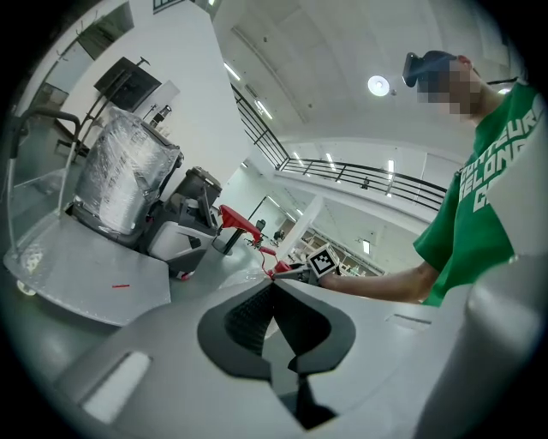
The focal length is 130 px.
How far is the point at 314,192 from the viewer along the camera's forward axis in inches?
134.22

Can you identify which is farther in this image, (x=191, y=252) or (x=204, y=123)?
(x=204, y=123)

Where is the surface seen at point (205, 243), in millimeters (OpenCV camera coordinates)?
(-635, 240, 1133)

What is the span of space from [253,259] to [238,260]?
763mm

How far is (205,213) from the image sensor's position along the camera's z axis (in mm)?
1070

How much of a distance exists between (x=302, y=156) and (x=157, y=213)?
892.7cm

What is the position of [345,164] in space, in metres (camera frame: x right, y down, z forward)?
(2.113, -1.552, 3.353)

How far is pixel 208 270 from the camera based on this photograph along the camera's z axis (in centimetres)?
162.1

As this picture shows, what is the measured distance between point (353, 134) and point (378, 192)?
2.532m

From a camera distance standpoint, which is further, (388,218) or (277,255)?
(277,255)

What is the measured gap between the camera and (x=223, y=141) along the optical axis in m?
2.260

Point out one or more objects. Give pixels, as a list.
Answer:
- plastic-wrapped pallet (124, 176)

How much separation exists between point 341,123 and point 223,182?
5.013 meters

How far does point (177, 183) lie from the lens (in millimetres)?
2089

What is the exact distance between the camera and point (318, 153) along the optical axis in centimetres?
706.8

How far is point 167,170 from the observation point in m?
0.916

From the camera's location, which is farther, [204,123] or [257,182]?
[257,182]

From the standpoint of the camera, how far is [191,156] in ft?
6.740
